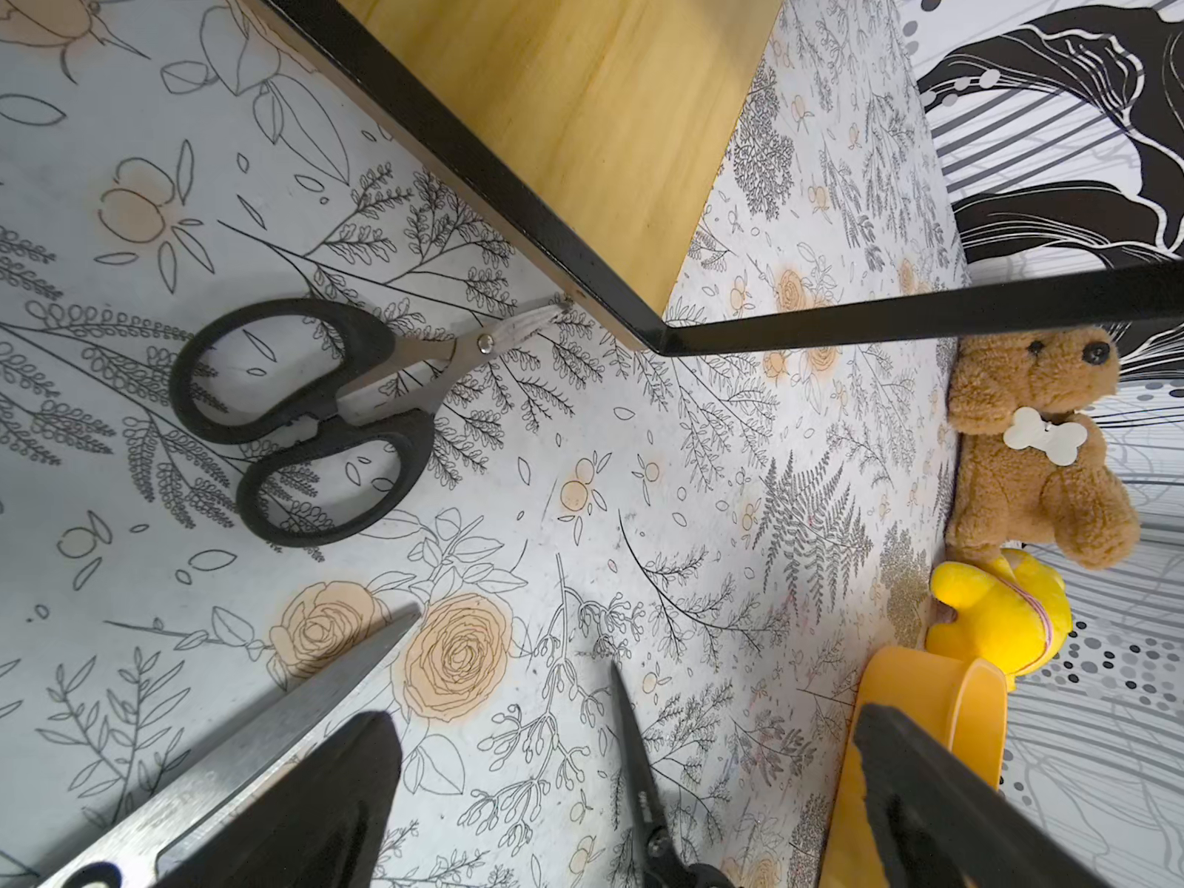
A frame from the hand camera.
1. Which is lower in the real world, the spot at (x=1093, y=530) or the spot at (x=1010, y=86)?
The spot at (x=1010, y=86) is lower.
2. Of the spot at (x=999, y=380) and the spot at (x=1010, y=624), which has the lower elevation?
The spot at (x=999, y=380) is lower.
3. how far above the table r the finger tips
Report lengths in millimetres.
The tips are 85 mm up.
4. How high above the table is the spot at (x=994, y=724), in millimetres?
Its height is 59 mm.
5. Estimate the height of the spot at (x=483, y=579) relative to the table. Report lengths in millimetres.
It's 0 mm up.
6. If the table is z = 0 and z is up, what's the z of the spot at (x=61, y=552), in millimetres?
Its height is 0 mm.
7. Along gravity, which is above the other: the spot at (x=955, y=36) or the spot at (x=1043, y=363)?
The spot at (x=1043, y=363) is higher.
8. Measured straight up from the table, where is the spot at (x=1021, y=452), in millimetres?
Its height is 54 mm.
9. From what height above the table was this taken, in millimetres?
The camera is at 154 mm.
